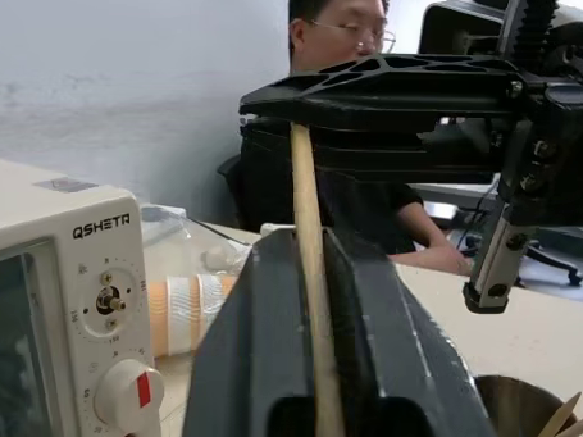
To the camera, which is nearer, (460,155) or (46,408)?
(460,155)

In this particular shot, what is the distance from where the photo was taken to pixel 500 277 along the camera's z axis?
0.516 feet

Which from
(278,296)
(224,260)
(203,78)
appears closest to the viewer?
(278,296)

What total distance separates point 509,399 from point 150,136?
67.2cm

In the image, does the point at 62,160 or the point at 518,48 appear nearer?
the point at 518,48

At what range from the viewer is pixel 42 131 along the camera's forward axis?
654mm

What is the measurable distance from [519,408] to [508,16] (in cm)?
23.8

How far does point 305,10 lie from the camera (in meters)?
0.905

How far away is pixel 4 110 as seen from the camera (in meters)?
0.607

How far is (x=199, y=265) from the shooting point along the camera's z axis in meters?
0.674

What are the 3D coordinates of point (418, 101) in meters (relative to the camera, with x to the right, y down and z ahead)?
(0.032, -0.030, 0.129)

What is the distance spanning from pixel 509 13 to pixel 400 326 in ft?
0.409

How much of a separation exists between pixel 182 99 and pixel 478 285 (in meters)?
0.777

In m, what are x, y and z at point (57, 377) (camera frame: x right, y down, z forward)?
(-0.117, 0.079, 0.244)

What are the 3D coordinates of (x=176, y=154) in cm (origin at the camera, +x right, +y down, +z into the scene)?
(-20.0, -11.0, 86.0)

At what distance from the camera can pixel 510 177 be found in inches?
5.56

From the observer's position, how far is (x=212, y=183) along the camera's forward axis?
3.057ft

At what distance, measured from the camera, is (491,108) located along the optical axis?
13.6cm

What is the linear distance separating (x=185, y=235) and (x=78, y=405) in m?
0.466

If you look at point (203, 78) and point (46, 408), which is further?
point (203, 78)

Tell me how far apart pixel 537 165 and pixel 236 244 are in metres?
0.615

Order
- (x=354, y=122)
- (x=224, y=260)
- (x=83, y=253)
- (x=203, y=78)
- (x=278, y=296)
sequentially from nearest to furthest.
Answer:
(x=278, y=296) < (x=354, y=122) < (x=83, y=253) < (x=224, y=260) < (x=203, y=78)

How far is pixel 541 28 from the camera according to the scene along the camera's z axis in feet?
0.484
